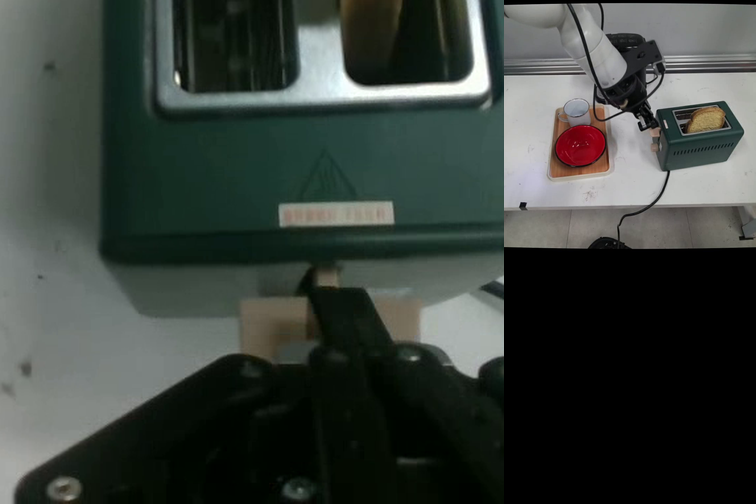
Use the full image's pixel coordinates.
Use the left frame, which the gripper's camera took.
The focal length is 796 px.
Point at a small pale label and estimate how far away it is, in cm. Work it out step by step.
Location: (337, 214)
Endpoints: (279, 216), (393, 213)
Span in the image = √((393 - 279)² + (216 - 213)²) = 114 px
Actual span ≈ 3.0 cm
Distance = focal length × actual span / span in the image = 796 × 3.0 / 114 = 20.9 cm
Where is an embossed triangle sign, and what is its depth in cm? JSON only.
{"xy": [327, 178], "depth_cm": 21.4}
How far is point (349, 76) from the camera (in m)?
0.241
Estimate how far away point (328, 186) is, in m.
0.214
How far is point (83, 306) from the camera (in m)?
0.364
